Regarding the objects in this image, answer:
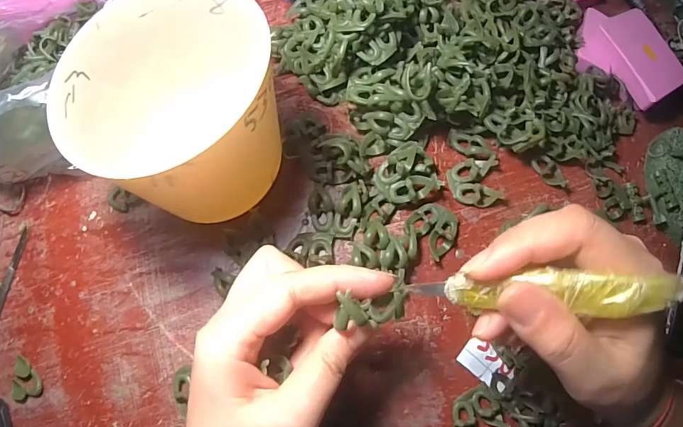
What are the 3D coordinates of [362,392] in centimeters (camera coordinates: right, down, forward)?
(1.4, 11.1, 25.8)

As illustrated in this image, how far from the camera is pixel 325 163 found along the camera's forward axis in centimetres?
28.8

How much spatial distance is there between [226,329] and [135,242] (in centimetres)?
14.7

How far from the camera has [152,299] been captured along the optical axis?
0.892 feet

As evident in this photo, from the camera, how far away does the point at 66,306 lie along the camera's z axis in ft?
0.881

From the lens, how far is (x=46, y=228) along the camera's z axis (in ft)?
0.932

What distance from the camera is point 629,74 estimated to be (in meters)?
0.285

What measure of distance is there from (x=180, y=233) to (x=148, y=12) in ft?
0.481

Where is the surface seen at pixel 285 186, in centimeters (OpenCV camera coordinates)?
(-3.7, -1.8, 28.9)

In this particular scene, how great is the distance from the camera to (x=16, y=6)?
9.56 inches

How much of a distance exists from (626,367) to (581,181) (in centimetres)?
18.6

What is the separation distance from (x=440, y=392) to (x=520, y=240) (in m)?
0.146

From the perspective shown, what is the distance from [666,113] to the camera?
1.043 feet

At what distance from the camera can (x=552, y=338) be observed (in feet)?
0.463

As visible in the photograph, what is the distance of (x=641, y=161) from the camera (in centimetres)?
30.1

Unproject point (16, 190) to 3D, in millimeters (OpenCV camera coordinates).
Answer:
(-270, -24, 292)
